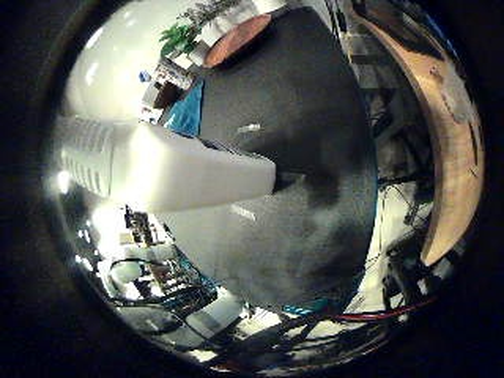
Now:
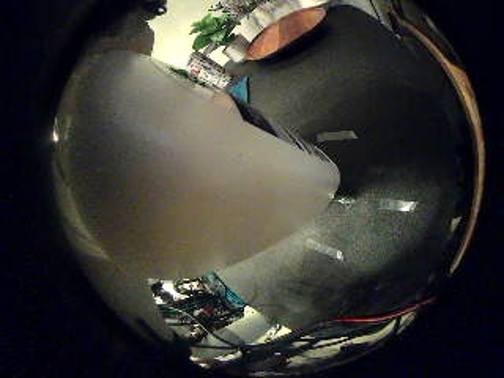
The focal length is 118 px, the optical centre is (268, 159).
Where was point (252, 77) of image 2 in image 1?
[209, 80]
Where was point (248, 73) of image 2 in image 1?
[205, 76]
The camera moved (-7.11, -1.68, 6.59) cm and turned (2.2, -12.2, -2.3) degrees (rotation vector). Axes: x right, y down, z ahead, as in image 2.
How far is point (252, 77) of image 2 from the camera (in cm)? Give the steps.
Same point in image 1: (209, 80)
Lens distortion: too large to triangulate
Depth ≈ 28.4 cm
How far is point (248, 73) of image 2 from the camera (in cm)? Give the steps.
Same point in image 1: (205, 76)
Lens distortion: too large to triangulate
Depth ≈ 31.2 cm
